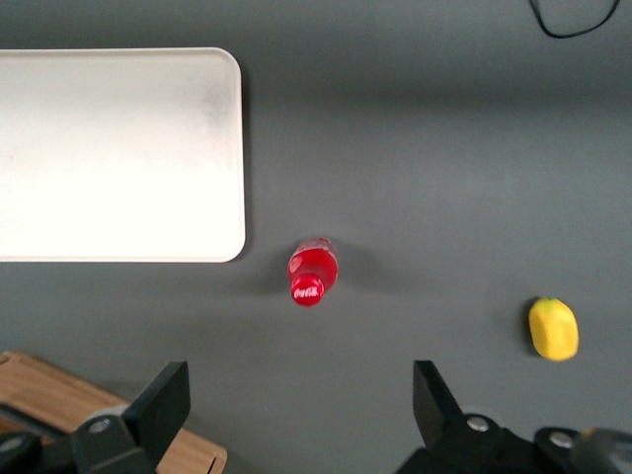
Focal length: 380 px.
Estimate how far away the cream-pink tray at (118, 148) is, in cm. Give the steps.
True size ≈ 27.1 cm
Opposite edges: (122, 49), (122, 262)
Size in the image = 262 − 49 = 213 px
Depth = focal length × true size / size in the image = 380 × 27.1 / 213 = 48.3 cm
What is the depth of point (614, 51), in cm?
46.4
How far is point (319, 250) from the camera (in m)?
0.391
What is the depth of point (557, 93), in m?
0.471
